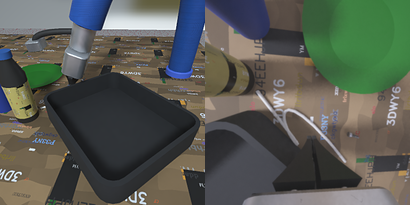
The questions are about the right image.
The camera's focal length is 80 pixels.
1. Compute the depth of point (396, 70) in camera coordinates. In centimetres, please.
Depth: 13.8 centimetres.
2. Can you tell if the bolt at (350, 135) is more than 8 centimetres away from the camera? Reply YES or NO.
YES
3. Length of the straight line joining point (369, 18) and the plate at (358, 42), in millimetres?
I get 40 millimetres.
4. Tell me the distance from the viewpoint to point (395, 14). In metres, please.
I'd say 0.134 metres.
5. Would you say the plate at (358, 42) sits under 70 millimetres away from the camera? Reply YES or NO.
NO
